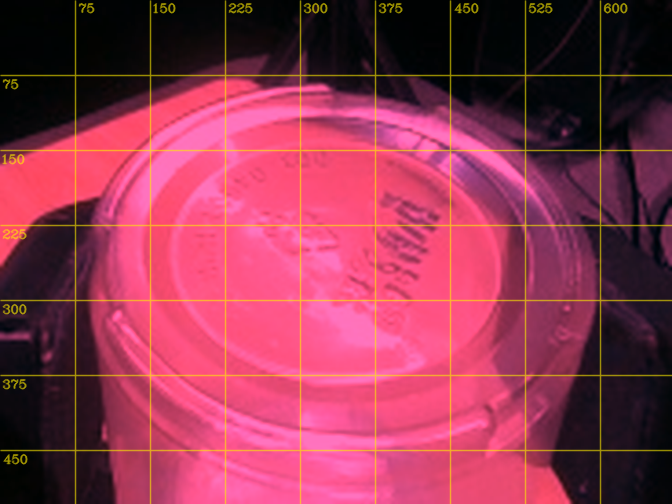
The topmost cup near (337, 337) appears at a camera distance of 3.1 inches.
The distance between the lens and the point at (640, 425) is 3.1 inches.
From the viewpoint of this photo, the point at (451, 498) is 3.1 inches away.
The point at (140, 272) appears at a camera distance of 3.2 inches.
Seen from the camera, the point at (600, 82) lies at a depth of 61.1 inches.
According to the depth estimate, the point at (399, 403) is 3.0 inches from the camera.
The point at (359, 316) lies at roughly 3.2 inches from the camera.
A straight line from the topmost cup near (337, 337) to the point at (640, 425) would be 1.2 inches long.
